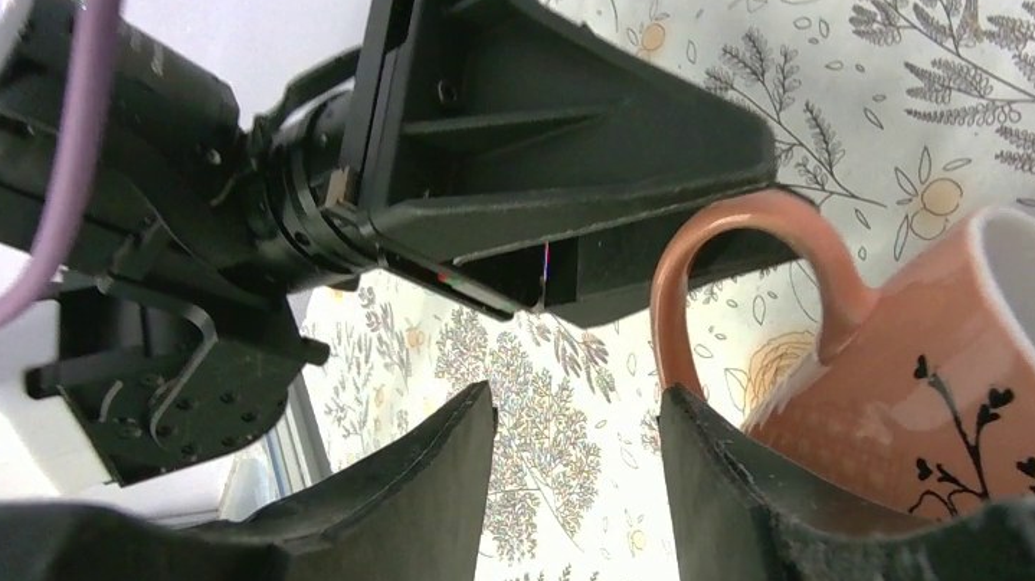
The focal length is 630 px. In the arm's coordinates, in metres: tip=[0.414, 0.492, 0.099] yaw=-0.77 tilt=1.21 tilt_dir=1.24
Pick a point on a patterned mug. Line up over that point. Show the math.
Patterned mug: at (986, 384)
Where the gripper would land: (775, 393)
Gap right in the picture ≈ 0.083 m
Gap up in the picture ≈ 0.000 m
Picture right, in the arm's axes = (cos(yaw), sin(yaw)) = (cos(-0.77), sin(-0.77)) = (0.718, -0.696)
Picture up, in the arm's axes = (-sin(yaw), cos(yaw)) = (0.696, 0.718)
Move = gap right · picture right + gap up · picture up = 0.083 · (0.718, -0.696) + 0.000 · (0.696, 0.718) = (0.060, -0.058) m
Goal = tip + move = (0.414, 0.492) + (0.060, -0.058) = (0.474, 0.434) m
Distance to move = √(0.060² + (-0.058)²) = 0.083 m
Lined up already (within 0.02 m)? 0.083 ≥ 0.02, so no
